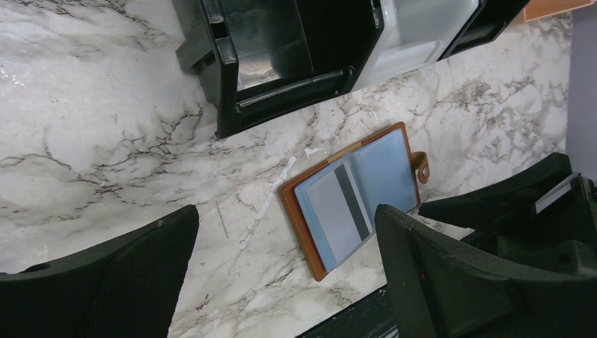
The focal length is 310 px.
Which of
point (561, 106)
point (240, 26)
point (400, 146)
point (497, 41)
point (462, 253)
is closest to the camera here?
point (462, 253)

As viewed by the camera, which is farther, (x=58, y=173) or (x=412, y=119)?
(x=412, y=119)

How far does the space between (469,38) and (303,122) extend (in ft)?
0.694

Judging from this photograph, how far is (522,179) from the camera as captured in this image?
0.823 feet

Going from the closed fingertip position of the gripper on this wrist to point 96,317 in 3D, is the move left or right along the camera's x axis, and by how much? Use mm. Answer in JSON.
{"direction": "left", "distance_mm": 43}

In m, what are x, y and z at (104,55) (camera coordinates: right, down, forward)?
(-0.123, -0.073, 0.188)

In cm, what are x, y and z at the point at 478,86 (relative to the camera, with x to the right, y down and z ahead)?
(24.5, -12.0, 41.8)

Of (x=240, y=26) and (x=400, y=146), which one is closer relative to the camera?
(x=240, y=26)

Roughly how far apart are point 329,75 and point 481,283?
0.622 feet

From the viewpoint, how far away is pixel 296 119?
268 millimetres

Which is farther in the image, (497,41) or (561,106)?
(561,106)

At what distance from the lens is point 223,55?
0.151 m

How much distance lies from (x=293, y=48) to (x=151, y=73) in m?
0.115

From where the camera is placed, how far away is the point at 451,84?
1.263 ft

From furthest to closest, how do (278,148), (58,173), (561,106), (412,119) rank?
(561,106) → (412,119) → (278,148) → (58,173)

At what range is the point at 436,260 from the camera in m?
0.086

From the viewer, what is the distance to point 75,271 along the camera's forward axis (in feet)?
0.228

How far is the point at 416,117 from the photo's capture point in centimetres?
35.5

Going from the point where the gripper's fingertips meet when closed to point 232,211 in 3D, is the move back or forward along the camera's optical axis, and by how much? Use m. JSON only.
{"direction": "forward", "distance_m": 0.097}

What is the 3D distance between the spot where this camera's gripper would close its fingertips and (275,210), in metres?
0.120

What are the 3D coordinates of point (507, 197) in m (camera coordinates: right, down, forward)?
(0.175, 0.021, 0.256)

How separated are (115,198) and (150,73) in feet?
0.283

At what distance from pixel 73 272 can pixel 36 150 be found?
0.502 ft

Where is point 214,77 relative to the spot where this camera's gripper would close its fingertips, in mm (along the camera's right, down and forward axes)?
(-45, -76, 34)

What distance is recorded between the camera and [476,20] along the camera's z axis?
32.2 centimetres

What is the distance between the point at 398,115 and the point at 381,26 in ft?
0.484

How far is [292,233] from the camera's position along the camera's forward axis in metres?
0.279
